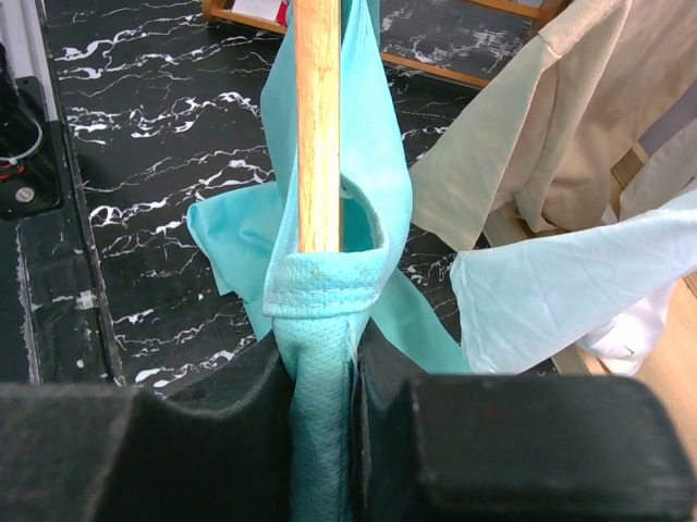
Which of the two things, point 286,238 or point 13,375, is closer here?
point 286,238

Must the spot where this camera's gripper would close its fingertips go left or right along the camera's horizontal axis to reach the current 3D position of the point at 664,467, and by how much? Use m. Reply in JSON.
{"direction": "right", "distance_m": 0.031}

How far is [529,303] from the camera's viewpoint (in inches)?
10.56

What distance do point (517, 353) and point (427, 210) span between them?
140mm

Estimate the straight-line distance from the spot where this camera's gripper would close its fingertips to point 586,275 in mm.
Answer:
152

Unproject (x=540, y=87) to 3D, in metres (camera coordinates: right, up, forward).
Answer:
(0.117, 0.109, 0.260)

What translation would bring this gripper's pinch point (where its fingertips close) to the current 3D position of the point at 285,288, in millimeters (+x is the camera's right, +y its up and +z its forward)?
(-7, 11, -48)

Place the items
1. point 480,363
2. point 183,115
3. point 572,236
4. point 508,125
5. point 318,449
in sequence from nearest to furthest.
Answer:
point 318,449 < point 572,236 < point 508,125 < point 480,363 < point 183,115

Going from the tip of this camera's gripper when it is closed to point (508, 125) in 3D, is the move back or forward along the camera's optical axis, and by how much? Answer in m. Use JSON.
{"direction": "forward", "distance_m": 0.110}

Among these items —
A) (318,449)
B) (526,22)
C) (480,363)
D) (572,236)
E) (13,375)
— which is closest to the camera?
(318,449)

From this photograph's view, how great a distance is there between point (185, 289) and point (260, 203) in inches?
5.10

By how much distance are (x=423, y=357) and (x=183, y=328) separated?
26.2 centimetres

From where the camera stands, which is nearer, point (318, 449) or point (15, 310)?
point (318, 449)

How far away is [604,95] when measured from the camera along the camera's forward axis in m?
0.411

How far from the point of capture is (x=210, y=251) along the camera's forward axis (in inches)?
18.96

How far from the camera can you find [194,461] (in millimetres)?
39

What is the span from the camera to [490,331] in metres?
0.312

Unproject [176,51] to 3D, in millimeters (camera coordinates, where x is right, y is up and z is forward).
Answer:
(-242, 300, 596)

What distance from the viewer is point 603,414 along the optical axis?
0.033 m

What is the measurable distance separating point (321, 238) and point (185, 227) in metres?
0.447

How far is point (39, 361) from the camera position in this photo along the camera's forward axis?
443mm

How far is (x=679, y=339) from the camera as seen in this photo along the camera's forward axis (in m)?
0.522

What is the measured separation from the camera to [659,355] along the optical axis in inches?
20.15

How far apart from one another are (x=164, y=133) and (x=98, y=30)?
20.1 centimetres

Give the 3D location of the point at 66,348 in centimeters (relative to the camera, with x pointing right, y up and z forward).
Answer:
(-30.0, -8.9, 45.1)

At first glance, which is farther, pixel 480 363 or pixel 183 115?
pixel 183 115

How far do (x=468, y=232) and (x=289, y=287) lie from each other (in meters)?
0.276
